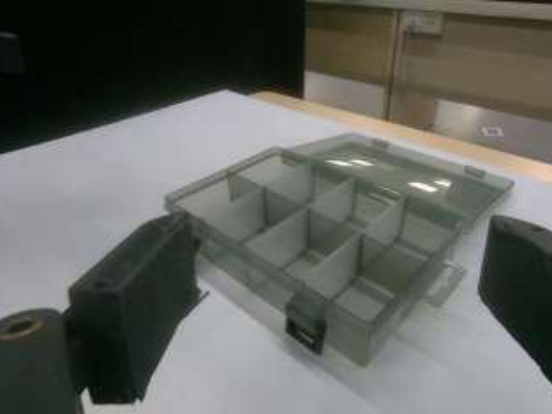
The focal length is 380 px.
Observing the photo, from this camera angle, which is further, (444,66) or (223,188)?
(444,66)

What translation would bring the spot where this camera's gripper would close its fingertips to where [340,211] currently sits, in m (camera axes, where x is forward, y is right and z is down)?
(0.205, 0.038, -0.003)

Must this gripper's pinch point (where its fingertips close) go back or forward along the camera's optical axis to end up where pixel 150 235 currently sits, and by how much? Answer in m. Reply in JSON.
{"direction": "back", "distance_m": 0.030}

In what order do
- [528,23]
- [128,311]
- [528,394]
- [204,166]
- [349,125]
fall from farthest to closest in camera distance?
[528,23], [349,125], [204,166], [528,394], [128,311]

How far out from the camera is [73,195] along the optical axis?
15.55 inches

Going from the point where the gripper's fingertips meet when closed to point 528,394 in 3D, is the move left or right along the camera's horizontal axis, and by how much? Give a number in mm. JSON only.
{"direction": "right", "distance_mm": 120}

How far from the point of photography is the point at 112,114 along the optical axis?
2.722ft

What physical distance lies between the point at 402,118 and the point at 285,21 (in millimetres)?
914

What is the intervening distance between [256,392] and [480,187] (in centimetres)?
28.9

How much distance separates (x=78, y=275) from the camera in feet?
0.96

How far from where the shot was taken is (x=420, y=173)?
1.288 feet

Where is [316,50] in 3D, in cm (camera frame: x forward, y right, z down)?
(189.9, 21.0, -79.7)

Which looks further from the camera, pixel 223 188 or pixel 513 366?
pixel 223 188

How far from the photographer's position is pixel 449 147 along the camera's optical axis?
484mm

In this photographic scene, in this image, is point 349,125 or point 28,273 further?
point 349,125

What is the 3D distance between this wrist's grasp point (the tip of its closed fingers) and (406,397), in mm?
137

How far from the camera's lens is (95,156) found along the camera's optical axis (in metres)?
0.47

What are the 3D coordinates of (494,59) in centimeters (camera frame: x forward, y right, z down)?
(119.0, 72.6, -49.1)

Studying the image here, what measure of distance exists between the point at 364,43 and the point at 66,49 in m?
1.30

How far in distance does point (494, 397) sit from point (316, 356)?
0.322 ft

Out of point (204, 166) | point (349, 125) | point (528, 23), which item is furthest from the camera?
point (528, 23)

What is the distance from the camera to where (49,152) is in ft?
1.59

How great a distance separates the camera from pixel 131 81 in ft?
2.75

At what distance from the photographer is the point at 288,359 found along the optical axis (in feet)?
0.72

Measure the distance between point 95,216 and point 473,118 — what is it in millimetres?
2291

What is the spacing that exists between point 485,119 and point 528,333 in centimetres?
239.3

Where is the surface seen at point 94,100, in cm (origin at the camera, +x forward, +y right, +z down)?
(79.3, -37.1, -21.8)
